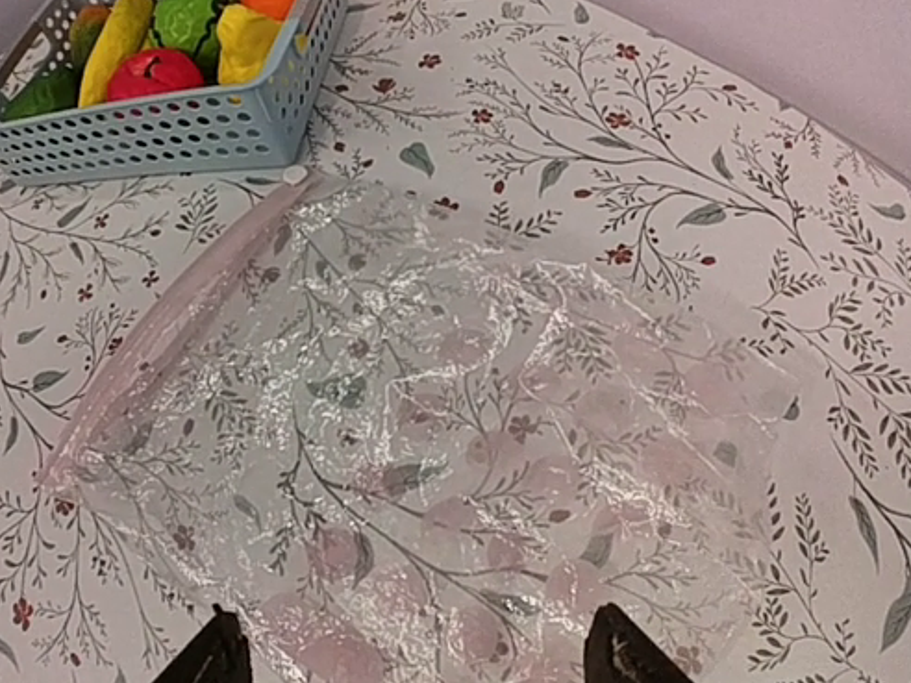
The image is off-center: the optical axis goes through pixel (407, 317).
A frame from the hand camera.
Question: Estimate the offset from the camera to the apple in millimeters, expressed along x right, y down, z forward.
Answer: -174, -172, 397

